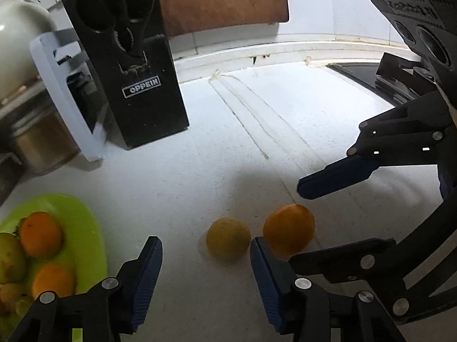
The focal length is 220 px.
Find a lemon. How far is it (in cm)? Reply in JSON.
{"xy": [228, 238], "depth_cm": 13.3}
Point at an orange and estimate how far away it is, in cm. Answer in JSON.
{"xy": [289, 229], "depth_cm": 12.5}
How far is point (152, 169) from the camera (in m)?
0.23
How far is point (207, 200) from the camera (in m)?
0.18
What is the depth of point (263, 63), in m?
0.40
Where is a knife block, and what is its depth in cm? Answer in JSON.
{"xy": [143, 91], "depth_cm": 22.2}
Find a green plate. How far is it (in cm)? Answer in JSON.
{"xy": [85, 218], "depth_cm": 16.9}
